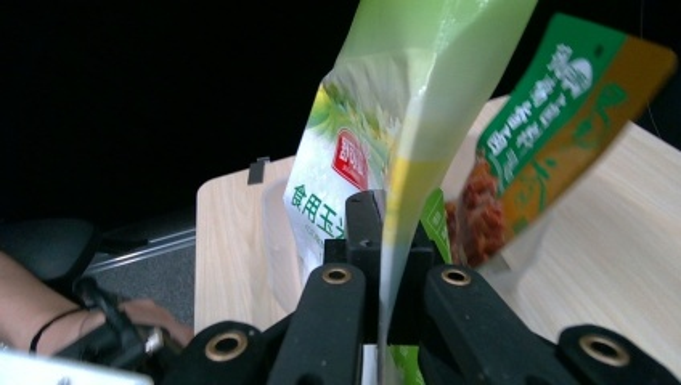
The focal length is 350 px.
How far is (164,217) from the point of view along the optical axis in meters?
1.149

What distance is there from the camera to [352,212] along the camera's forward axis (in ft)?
0.312

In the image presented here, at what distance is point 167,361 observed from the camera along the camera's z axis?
203mm

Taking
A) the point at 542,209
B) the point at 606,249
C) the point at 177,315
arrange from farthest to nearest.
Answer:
the point at 177,315
the point at 606,249
the point at 542,209

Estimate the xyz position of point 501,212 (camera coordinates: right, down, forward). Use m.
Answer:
(0.127, 0.016, 0.273)

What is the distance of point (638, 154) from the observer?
0.436 meters

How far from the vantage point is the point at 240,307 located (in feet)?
1.181

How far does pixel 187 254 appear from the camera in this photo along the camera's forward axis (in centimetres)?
121.9

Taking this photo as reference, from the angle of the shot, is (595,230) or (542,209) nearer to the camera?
(542,209)

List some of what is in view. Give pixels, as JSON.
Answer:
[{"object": "pouch", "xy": [402, 121]}]

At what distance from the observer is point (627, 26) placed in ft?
3.660

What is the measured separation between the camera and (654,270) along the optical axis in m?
0.330

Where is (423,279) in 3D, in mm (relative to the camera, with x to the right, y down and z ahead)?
(18, 19, 77)

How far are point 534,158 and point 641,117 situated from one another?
134.3 centimetres

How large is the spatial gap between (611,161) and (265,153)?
2.821ft

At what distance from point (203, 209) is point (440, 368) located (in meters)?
0.450

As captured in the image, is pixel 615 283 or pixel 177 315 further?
pixel 177 315

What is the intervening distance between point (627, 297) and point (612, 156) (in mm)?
206
